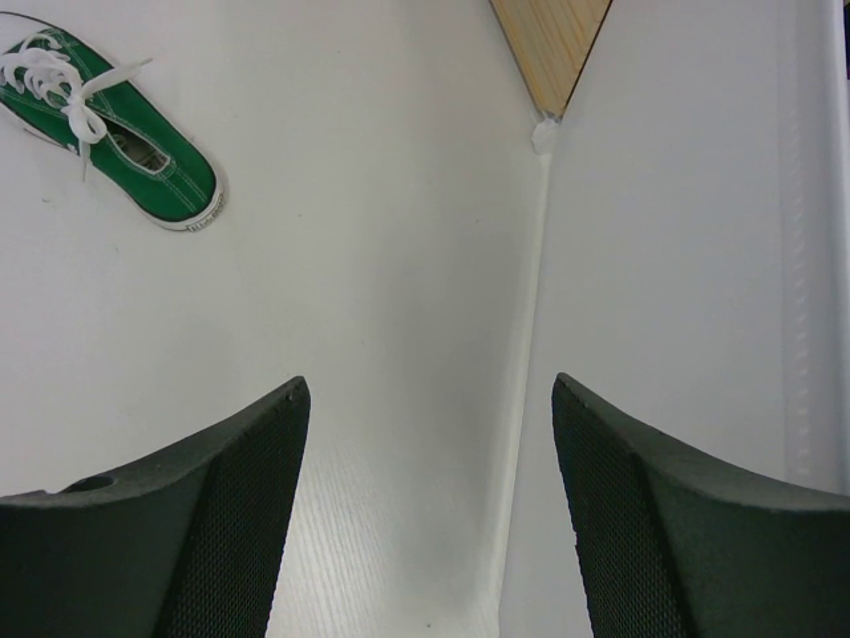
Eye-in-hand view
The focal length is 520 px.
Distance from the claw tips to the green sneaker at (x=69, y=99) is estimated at 37.9 cm.
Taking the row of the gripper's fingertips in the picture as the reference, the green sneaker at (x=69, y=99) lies above it.
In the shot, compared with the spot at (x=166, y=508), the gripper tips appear higher.
